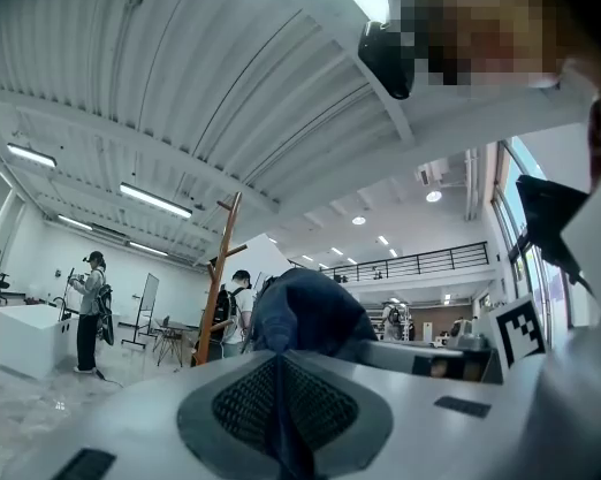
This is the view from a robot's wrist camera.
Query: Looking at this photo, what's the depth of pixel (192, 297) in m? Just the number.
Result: 5.59
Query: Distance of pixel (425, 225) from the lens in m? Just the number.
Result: 6.21
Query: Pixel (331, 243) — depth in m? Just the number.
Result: 7.30
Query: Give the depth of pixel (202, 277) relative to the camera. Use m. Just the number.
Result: 6.04
